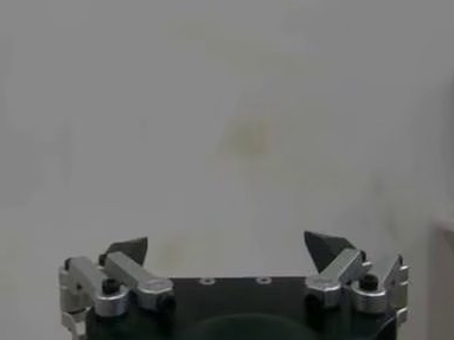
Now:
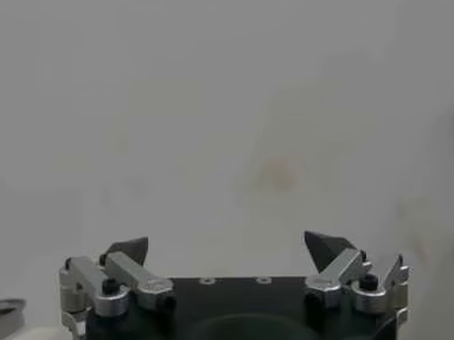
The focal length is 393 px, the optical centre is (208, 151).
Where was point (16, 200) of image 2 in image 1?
out of view
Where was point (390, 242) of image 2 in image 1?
[362, 219]
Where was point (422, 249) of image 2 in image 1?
[395, 229]
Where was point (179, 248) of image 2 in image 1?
[137, 208]
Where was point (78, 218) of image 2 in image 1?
[32, 169]
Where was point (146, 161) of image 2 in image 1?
[108, 113]
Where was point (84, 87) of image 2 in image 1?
[46, 26]
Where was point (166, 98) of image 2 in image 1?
[135, 46]
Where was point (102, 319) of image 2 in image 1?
on the gripper
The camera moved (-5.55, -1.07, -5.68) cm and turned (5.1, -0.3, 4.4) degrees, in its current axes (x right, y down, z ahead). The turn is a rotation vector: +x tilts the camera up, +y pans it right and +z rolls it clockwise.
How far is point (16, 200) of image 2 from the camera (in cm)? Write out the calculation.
Match in image 1: out of view, so can't triangulate
Estimated depth ≈ 74.7 cm
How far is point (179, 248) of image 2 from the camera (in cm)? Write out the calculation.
Match in image 1: (137, 208)
Lens distortion: small
Corrected for the turn = (137, 208) rotated by (-5.1, 0.3, -4.4) degrees = (144, 250)
Shift in x = 144 - 179 = -35 px
Pixels from centre = 144 - 208 = -64 px
Depth = (focal length * move right - pixels from centre * move ahead) / shift = (393 * (-5.55) - (-64) * (-5.68)) / (-35) = (-2181.15 - 363.52) / (-35) = -2544.67 / (-35) = 72.7 cm
